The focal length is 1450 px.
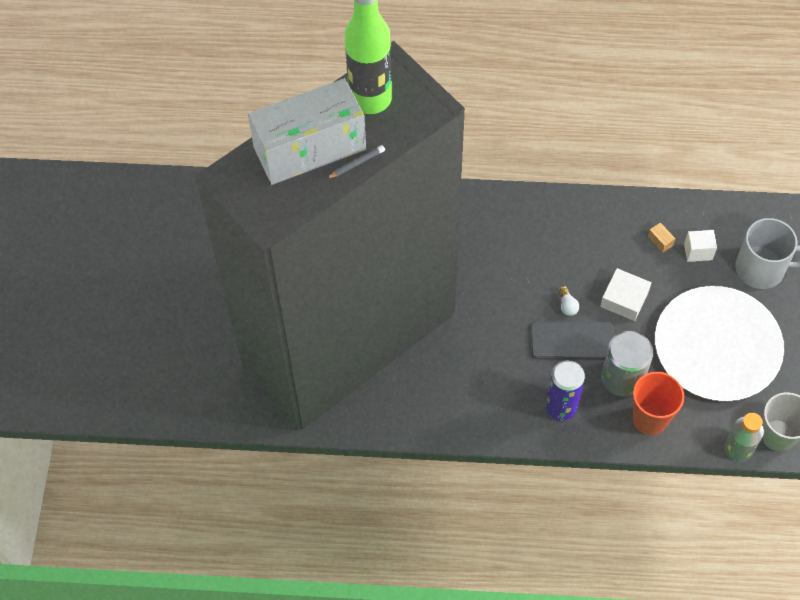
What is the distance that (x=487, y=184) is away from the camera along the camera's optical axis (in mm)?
2675

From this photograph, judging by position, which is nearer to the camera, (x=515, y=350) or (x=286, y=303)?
(x=286, y=303)

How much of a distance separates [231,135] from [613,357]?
5.528 feet

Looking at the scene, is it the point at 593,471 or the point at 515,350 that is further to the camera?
the point at 593,471

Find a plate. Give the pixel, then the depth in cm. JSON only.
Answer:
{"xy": [719, 343], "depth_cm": 251.3}

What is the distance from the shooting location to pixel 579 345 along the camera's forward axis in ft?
8.232

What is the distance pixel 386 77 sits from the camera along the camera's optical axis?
1.954 metres

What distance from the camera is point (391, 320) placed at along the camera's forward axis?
2.372 metres

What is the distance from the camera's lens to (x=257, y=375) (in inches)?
96.08

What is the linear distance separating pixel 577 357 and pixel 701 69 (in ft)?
5.296

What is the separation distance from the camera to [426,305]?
2.429 m

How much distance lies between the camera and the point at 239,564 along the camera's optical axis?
3237 mm

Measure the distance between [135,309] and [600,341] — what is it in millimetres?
817

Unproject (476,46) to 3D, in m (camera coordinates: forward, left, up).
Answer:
(3.905, -0.206, 0.682)

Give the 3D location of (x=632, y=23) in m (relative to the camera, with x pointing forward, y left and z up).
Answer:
(3.935, -0.631, 0.750)

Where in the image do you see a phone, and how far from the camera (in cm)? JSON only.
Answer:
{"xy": [570, 340], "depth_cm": 251.4}

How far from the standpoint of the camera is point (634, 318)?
2531 mm

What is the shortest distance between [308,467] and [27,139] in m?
1.189

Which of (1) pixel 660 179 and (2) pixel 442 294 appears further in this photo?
(1) pixel 660 179
